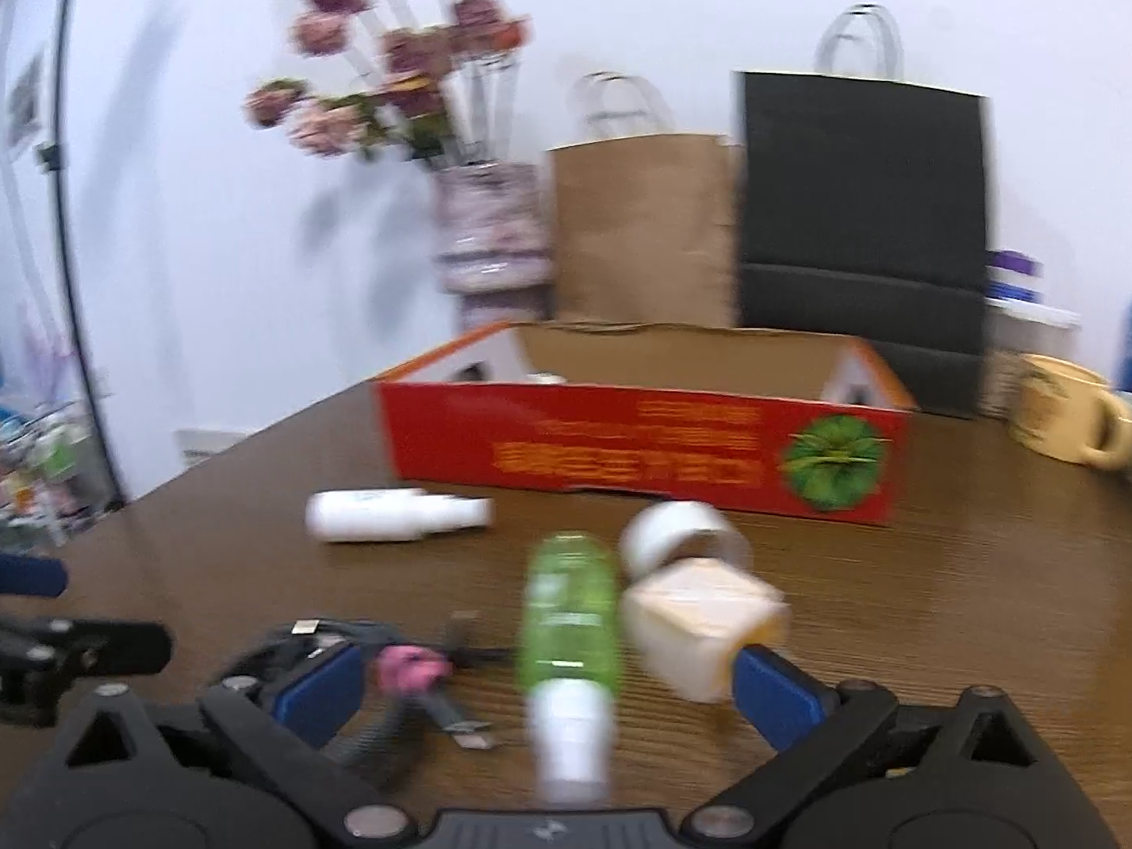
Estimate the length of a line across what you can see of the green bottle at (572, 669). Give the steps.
Real size ≈ 3.5 cm
Opposite edges: (518, 669), (619, 669)
Apparent size = 619 - 518 = 101 px
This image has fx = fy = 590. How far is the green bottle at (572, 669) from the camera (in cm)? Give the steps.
Distance from the camera = focal length * real size / apparent size = 590 * 3.5 / 101 = 20.4 cm
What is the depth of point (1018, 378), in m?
0.44
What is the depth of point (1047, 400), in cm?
37.4
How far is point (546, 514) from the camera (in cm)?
34.4
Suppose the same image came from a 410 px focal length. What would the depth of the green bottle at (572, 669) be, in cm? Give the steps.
Distance from the camera = focal length * real size / apparent size = 410 * 3.5 / 101 = 14.2 cm
